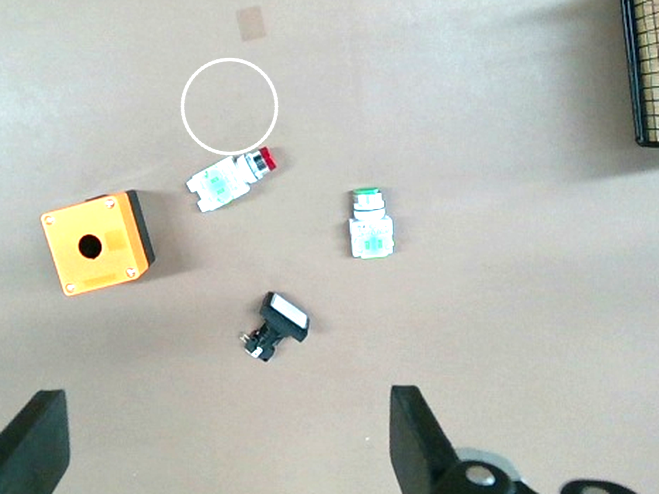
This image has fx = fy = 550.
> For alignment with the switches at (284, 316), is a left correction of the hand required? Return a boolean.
False
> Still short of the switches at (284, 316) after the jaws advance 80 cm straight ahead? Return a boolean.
False
